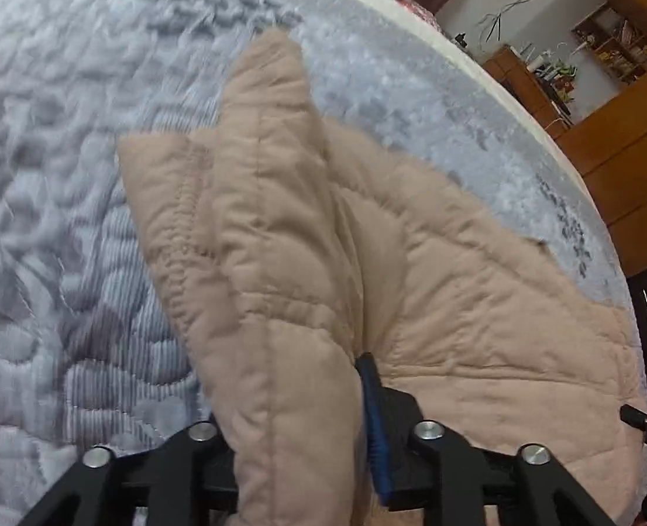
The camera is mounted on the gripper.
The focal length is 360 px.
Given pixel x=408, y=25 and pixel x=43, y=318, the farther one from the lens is pixel x=408, y=25.
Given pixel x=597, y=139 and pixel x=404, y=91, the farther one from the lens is pixel x=597, y=139.
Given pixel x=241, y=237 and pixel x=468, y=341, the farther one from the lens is pixel x=468, y=341.
